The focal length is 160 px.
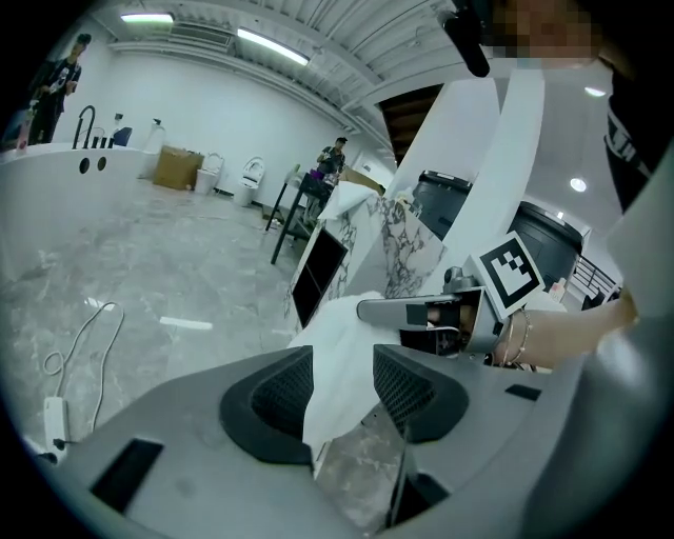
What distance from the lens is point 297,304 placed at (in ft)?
2.565

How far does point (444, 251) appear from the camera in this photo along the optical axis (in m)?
0.677

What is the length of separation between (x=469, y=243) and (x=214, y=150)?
4015 mm

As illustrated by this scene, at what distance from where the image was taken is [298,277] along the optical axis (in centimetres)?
83.7

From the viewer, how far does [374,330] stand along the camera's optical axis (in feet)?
0.574

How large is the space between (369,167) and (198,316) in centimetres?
460.5

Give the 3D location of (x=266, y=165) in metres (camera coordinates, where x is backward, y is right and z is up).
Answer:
(-2.810, -1.561, 2.151)

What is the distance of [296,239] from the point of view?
209.4 cm

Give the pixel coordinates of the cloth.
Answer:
(342, 357)

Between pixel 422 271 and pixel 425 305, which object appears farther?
pixel 422 271

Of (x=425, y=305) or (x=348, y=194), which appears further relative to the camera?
(x=348, y=194)

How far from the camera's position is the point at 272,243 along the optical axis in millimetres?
1802

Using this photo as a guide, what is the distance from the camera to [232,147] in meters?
2.287

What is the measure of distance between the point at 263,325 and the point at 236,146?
3503 millimetres

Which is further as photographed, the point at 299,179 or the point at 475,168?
the point at 299,179

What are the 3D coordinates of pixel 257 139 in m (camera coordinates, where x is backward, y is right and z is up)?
(-2.427, -1.673, 2.571)

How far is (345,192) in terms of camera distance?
1.814 feet

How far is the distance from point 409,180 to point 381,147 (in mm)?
3288
